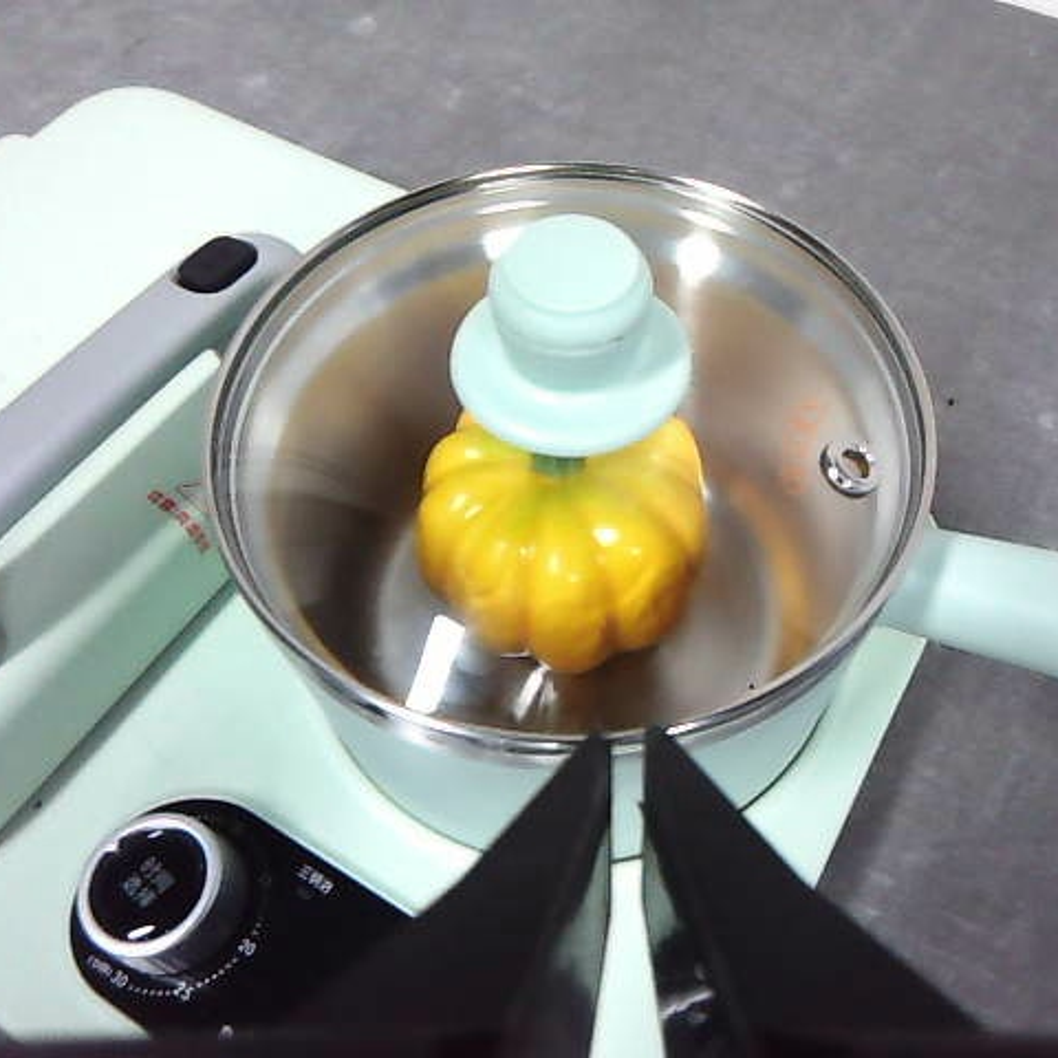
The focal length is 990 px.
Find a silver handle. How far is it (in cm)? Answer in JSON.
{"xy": [188, 314], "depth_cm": 25.8}
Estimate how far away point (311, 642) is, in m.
0.19
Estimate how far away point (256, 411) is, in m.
0.22
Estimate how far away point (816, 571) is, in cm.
23.9
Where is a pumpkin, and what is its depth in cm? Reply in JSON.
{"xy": [565, 560], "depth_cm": 24.8}
